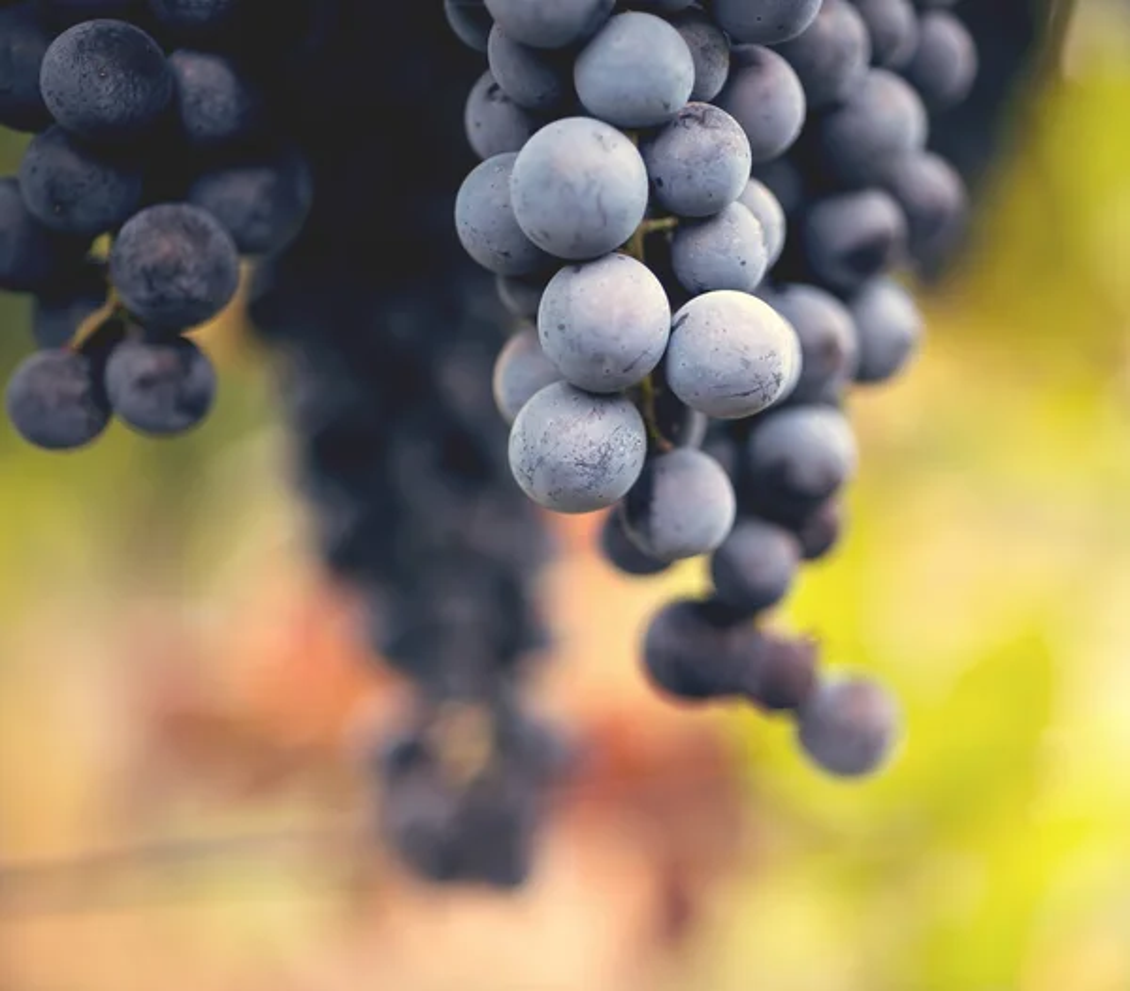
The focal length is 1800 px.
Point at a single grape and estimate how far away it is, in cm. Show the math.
Pixel: (579, 189)
Opposite edges: (577, 117), (581, 260)
Span in the image = sqrt((581 - 577)^2 + (260 - 117)^2) = 143 px
Actual span: about 1.5 cm
Depth = focal length * actual span / span in the image = 1800 * 1.5 / 143 = 18.9 cm
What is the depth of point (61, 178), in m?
0.21
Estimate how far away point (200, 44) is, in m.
0.22
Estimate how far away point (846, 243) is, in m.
0.24
